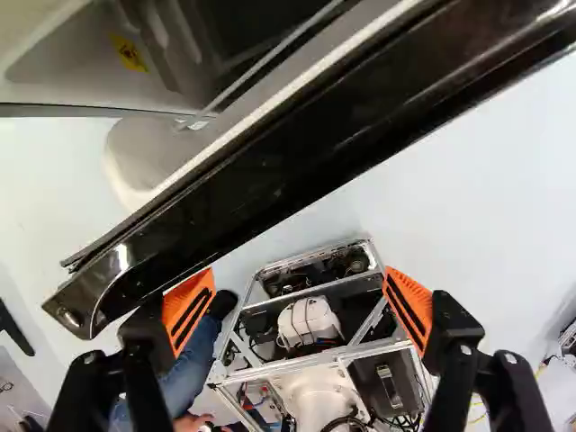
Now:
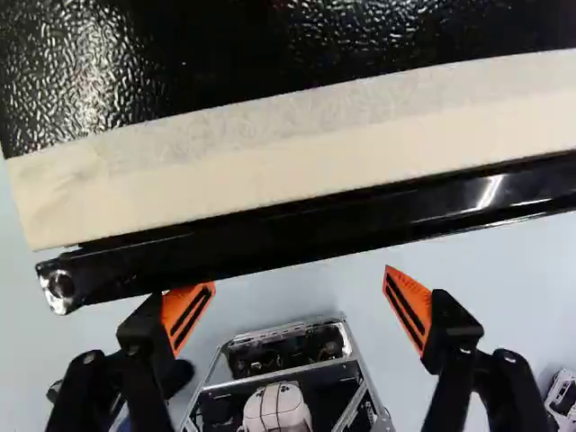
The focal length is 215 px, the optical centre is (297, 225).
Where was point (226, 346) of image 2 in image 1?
[258, 274]
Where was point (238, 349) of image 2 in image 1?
[269, 276]
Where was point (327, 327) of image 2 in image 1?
[351, 248]
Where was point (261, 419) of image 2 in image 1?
[293, 327]
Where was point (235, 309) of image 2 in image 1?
[260, 242]
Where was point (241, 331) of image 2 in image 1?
[271, 260]
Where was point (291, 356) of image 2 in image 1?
[319, 276]
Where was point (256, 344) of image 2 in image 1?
[285, 270]
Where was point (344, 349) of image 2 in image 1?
[369, 266]
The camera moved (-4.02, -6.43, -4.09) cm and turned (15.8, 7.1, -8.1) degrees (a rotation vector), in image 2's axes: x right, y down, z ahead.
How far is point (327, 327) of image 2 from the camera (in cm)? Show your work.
Same point in image 1: (351, 248)
Lens distortion: small
Without the rotation = (351, 248) rotated by (-15.8, -7.1, 8.1) degrees = (318, 316)
Parallax in y = 316 − 327 = -11 px
Pixels from centre = 316 − 225 = 91 px
Depth = (focal length × move down − pixels from centre × move ahead) ÷ parallax = (215 × (-6.43) − 91 × (-4.09)) ÷ (-11) = (-1382.45 − (-372.19)) ÷ (-11) = -1010.26 ÷ (-11) = 91.8 cm
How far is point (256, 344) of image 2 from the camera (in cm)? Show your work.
Same point in image 1: (285, 270)
Lens distortion: small
Without the rotation = (285, 270) rotated by (-15.8, -7.1, 8.1) degrees = (244, 334)
Parallax in x = 244 − 256 = -12 px
Pixels from centre = 244 − 297 = -53 px
Depth = (focal length × move right − pixels from centre × move ahead) ÷ parallax = (215 × (-4.02) − (-53) × (-4.09)) ÷ (-12) = (-864.3 − 216.77) ÷ (-12) = -1081.07 ÷ (-12) = 90.1 cm
